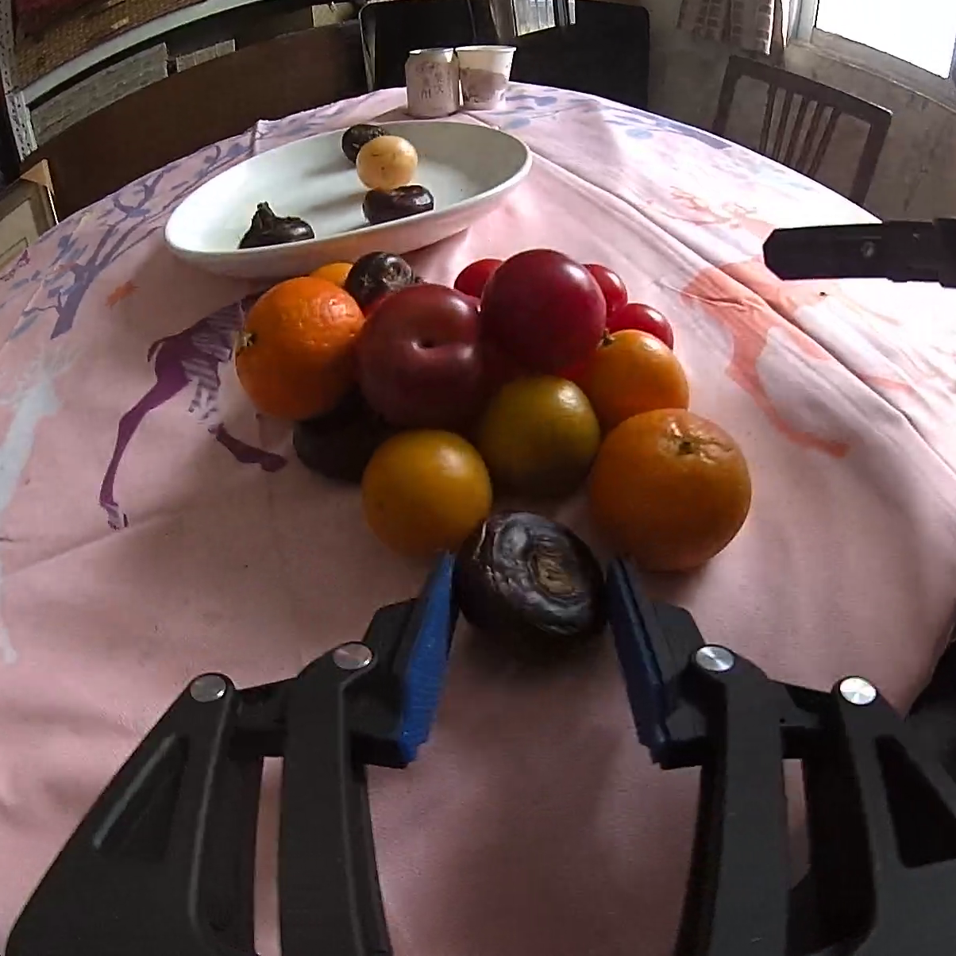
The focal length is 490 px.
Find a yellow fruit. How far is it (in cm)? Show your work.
Location: (425, 484)
Edges: (363, 501), (490, 482)
Apparent span = √((490 − 363)² + (501 − 482)²) = 128 px
Real span ≈ 3.5 cm
Distance = focal length × real span / apparent span = 490 × 3.5 / 128 = 13.4 cm
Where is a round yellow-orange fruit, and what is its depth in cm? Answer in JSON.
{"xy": [668, 484], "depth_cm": 11.8}
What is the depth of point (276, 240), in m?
0.21
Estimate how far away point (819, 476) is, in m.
0.15
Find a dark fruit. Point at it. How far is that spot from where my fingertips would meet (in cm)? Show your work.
Where the fingertips would meet: pixel (530, 574), depth ≈ 13.1 cm
Dark fruit: pixel (527, 581), depth ≈ 10.7 cm
Ahead = object depth − fingertip depth = 10.7 − 13.1 = -2.4 cm
Right of the fingertips ≈ -0.1 cm
Down from the fingertips ≈ -0.4 cm
Straight-line distance = √(ahead² + right² + down²) = √((-2.4)² + (-0.1)² + (-0.4)²) = 2.4 cm
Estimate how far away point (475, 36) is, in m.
1.95
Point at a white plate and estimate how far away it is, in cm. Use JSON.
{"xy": [469, 165], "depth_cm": 32.8}
